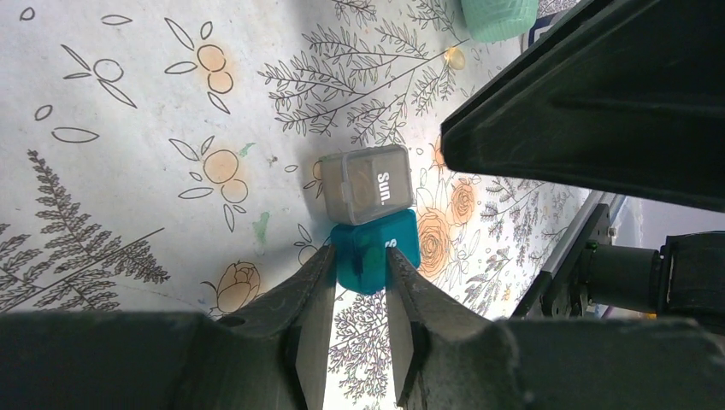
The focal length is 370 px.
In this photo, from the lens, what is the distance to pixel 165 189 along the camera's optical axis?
0.379 feet

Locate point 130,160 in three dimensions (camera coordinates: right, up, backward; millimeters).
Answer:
(-70, 15, -109)

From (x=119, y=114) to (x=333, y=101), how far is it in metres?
0.082

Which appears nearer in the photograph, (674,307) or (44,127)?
(44,127)

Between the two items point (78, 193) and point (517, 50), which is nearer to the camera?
point (78, 193)

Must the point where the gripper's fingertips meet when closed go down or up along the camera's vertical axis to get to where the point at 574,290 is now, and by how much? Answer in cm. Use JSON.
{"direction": "down", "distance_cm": 6.4}

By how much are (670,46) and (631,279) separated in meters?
0.325

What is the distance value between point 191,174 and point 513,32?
196 millimetres

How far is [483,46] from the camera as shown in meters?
0.248

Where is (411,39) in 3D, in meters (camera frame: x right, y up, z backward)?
(0.025, 0.091, -0.196)

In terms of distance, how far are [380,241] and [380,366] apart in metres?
0.078

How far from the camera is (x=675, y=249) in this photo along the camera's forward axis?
32.1cm

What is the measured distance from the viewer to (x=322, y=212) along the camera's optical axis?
15.9 cm

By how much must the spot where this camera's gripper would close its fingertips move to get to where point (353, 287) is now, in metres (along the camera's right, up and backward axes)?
(-0.002, -0.013, 0.001)

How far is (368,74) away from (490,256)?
16.0 cm

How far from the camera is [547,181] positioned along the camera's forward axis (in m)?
0.110

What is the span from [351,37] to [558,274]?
300 mm

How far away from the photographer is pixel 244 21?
5.18 inches

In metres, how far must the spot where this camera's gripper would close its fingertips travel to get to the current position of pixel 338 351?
0.051

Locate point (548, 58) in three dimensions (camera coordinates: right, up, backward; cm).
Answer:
(5.0, 4.1, -9.9)

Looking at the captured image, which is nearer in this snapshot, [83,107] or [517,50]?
[83,107]

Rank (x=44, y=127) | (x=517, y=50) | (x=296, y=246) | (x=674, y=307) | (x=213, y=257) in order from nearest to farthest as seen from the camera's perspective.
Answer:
(x=44, y=127), (x=213, y=257), (x=296, y=246), (x=517, y=50), (x=674, y=307)

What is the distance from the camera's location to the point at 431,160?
21.1cm

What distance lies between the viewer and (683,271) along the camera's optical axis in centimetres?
30.9

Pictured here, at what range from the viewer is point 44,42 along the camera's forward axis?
95 millimetres

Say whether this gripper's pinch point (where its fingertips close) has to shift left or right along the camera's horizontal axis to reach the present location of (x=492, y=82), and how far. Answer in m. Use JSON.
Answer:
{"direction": "right", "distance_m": 0.047}

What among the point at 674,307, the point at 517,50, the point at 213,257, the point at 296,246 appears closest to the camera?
the point at 213,257
